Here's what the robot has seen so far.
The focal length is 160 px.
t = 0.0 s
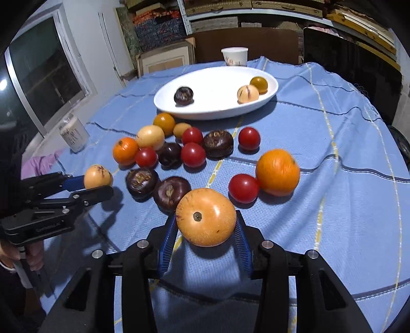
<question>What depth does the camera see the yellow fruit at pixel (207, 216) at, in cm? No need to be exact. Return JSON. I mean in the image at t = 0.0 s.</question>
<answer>{"estimate_cm": 10}</answer>
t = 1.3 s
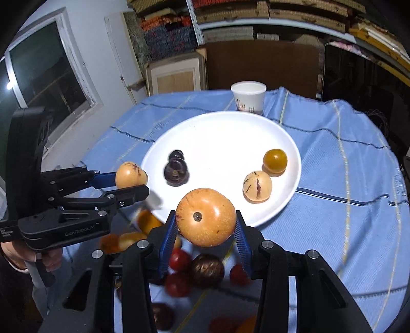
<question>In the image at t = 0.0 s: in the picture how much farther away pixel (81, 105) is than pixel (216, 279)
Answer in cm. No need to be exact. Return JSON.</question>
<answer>{"estimate_cm": 81}</answer>
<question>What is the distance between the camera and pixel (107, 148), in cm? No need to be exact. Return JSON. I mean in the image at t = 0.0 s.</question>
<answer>{"estimate_cm": 28}</answer>
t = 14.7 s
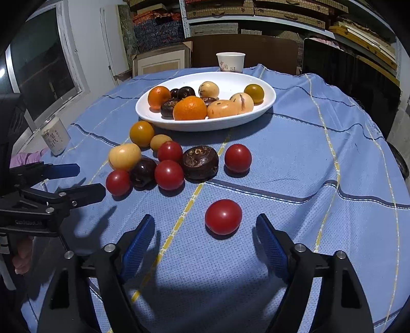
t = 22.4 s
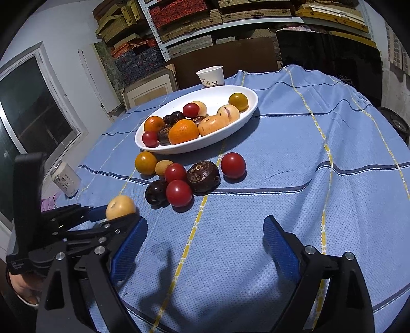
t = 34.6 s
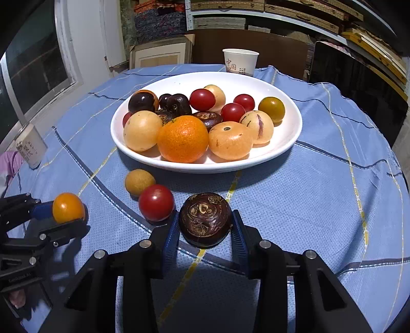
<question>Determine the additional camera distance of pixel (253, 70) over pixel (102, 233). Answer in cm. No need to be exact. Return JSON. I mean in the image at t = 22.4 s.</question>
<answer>{"estimate_cm": 85}</answer>
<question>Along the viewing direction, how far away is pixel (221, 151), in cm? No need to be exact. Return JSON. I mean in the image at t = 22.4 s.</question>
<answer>{"estimate_cm": 23}</answer>
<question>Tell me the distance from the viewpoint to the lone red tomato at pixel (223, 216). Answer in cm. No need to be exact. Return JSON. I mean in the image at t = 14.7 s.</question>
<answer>{"estimate_cm": 11}</answer>
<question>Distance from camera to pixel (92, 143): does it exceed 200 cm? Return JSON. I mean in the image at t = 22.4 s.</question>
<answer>{"estimate": false}</answer>
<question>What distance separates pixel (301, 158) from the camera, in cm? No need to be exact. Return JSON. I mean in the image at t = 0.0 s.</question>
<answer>{"estimate_cm": 18}</answer>
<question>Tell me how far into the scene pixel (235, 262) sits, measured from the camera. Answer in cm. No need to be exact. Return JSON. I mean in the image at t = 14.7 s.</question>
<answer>{"estimate_cm": 11}</answer>
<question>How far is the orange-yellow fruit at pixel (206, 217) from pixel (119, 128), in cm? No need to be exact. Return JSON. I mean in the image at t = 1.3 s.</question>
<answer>{"estimate_cm": 48}</answer>
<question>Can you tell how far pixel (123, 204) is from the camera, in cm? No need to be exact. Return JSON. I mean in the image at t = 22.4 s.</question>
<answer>{"estimate_cm": 17}</answer>
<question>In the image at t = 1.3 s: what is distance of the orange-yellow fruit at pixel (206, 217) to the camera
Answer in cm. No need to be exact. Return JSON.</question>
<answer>{"estimate_cm": 10}</answer>
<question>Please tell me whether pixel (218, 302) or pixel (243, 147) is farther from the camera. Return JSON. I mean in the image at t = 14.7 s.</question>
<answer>{"estimate": "pixel (243, 147)"}</answer>
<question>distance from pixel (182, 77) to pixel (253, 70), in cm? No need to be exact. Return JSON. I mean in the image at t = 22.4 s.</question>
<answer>{"estimate_cm": 58}</answer>
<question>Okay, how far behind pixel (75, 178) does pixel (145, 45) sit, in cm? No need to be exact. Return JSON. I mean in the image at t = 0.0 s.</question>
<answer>{"estimate_cm": 98}</answer>
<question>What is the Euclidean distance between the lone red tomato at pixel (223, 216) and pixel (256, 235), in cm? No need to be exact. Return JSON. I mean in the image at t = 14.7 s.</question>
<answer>{"estimate_cm": 4}</answer>
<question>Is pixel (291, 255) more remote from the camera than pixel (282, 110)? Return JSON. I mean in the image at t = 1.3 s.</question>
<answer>{"estimate": false}</answer>
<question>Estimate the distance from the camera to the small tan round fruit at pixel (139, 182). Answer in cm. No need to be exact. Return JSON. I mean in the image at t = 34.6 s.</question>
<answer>{"estimate_cm": 12}</answer>
